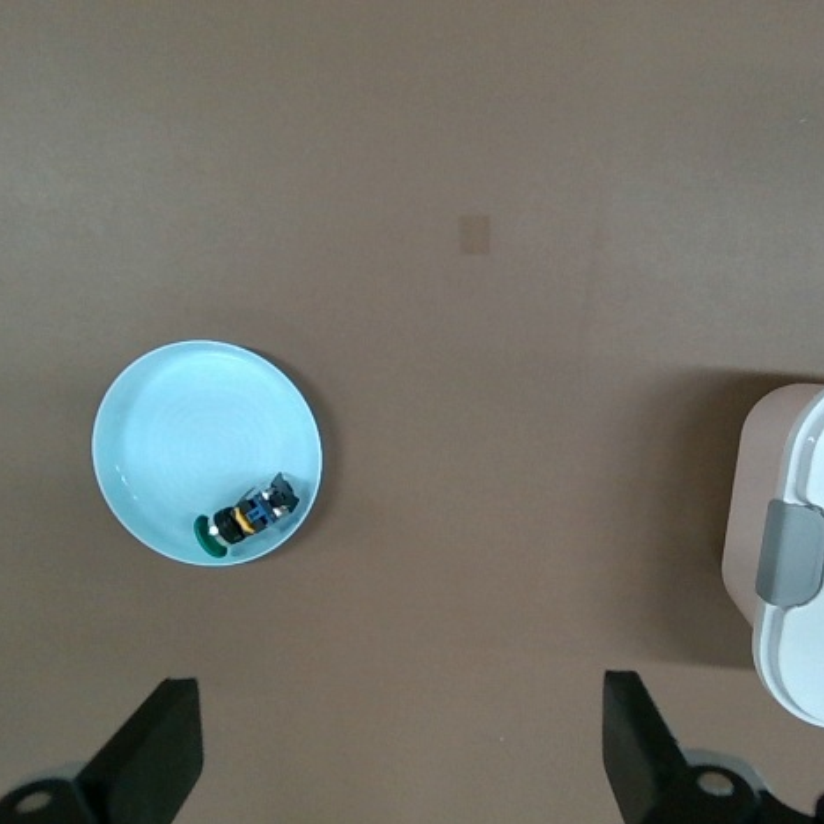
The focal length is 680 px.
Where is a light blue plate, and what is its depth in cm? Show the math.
Position in the image: (199, 423)
Opposite edges: (125, 371), (289, 535)
Span in the image = sqrt((289 - 125)**2 + (535 - 371)**2) = 232 px
Physical span ~ 18.3 cm
Depth = focal length * physical span / span in the image = 680 * 18.3 / 232 = 53.6 cm
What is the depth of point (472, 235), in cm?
53.2
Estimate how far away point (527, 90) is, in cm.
51.5
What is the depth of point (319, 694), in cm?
59.4
